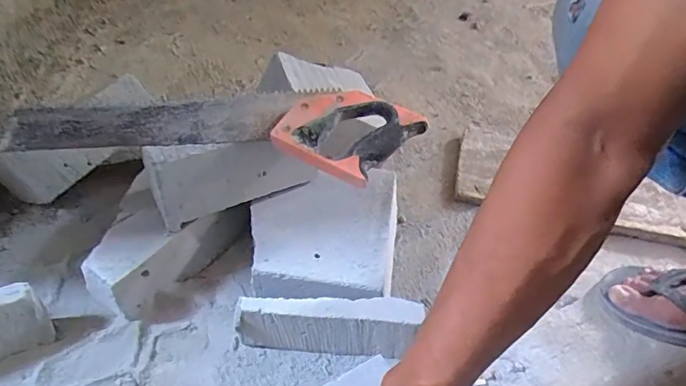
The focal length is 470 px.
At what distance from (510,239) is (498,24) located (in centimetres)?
100.4

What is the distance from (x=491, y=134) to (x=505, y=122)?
0.081m

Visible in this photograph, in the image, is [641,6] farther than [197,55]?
No

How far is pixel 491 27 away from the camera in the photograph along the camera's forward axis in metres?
1.153

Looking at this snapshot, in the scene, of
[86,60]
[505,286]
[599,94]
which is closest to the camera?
[599,94]

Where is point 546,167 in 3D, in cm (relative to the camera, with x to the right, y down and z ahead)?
(12.6, -1.5, 28.8)

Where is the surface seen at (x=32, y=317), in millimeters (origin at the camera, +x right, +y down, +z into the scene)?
(-330, 132, 504)

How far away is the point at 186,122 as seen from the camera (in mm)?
539

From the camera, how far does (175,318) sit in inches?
21.94

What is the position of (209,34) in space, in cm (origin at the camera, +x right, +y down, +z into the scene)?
(-30.8, -36.5, 110.0)

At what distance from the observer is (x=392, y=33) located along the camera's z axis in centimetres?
112.3

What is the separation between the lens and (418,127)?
0.535m

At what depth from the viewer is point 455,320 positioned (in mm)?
309

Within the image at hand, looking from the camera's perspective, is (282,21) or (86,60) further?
(282,21)

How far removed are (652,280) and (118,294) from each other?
63.7 centimetres

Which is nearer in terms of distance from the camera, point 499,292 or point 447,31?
point 499,292

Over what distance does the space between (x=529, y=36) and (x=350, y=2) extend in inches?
18.38

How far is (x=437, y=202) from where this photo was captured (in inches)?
28.26

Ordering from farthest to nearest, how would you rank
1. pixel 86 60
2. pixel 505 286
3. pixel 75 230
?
pixel 86 60 → pixel 75 230 → pixel 505 286

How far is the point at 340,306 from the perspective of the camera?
1.613 ft

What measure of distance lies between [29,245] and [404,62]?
0.757 m

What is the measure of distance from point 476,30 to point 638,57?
0.979 m

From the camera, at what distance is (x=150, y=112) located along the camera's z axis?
0.551 metres
